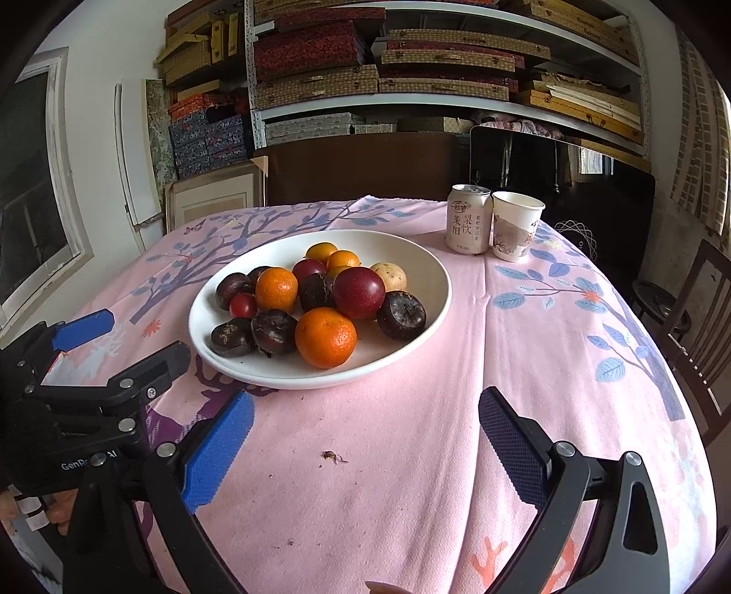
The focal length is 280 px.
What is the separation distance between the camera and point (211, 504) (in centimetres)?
12.7

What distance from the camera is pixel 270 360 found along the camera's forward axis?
0.220m

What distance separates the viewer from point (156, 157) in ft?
3.413

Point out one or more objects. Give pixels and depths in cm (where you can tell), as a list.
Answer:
- small crumb [334,456]: 16.1 cm
- drink can [468,218]: 33.7 cm
- paper cup [516,225]: 30.7 cm
- white plate [411,338]

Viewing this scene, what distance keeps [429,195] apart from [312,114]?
642mm

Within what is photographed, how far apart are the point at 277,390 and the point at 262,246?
0.693 ft

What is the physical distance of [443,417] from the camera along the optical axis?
0.179 m

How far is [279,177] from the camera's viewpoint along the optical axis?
1.109 metres

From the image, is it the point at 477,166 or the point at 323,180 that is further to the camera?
the point at 323,180

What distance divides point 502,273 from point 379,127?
0.991 meters

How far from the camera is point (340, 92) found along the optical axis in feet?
2.872

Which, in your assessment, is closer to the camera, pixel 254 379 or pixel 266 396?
pixel 254 379

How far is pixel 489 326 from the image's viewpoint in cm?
24.5

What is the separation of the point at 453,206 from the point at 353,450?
1.027 feet

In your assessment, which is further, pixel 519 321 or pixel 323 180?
pixel 323 180

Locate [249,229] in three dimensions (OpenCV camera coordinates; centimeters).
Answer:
(-23.1, -16.2, 50.3)

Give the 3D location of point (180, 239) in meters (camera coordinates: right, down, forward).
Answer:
(-0.426, -0.166, 0.526)

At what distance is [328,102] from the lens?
35.90 inches
